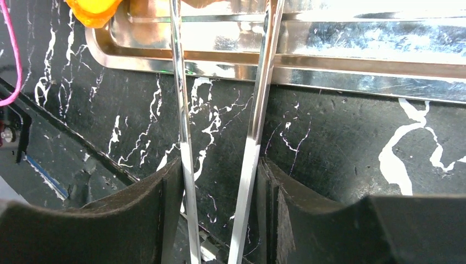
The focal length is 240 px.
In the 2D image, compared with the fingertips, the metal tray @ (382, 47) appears higher.
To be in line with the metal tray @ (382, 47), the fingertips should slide 89 mm right.
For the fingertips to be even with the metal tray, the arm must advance 34 mm.
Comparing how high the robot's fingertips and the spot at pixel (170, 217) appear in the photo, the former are higher.
